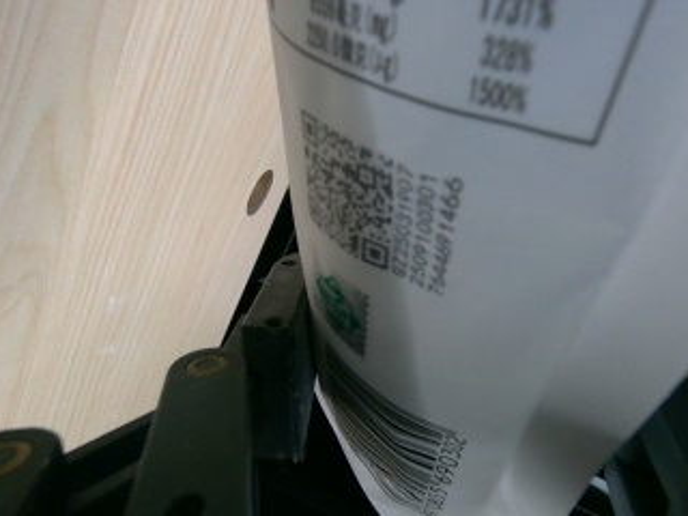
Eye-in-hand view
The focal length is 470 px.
**Find the distance between the spot at pixel (220, 56) and the camera. In m, please. Answer in JSON.**
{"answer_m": 0.273}

**What's the depth to the spot at pixel (244, 420), in m? Answer in JSON.**
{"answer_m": 0.061}

**Check if the spot at pixel (306, 299) is closer to camera than the spot at pixel (297, 52). Answer in JSON.**
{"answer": false}

**farther from camera: the spot at pixel (237, 383) than the spot at pixel (134, 151)? Answer in JSON.**
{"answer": false}

